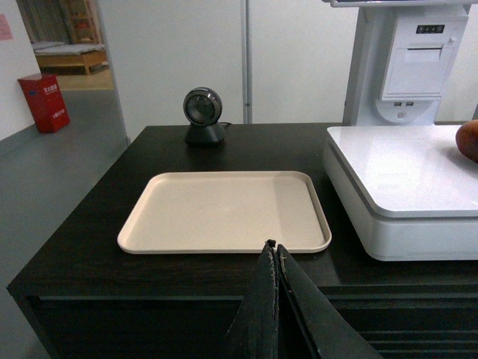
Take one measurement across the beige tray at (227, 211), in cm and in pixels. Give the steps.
Physical span ≈ 30.2 cm
Endpoints: (131, 213), (322, 211)
Span in the image = sqrt((322 - 131)^2 + (213 - 211)^2) = 191 px
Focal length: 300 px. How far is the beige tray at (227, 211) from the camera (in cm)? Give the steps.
Distance from the camera = focal length * physical span / span in the image = 300 * 30.2 / 191 = 47.4 cm
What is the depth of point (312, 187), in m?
0.530
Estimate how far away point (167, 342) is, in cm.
40.7
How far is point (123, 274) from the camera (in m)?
0.385
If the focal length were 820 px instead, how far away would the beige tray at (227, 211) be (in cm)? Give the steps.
Distance from the camera = focal length * physical span / span in the image = 820 * 30.2 / 191 = 129.7 cm
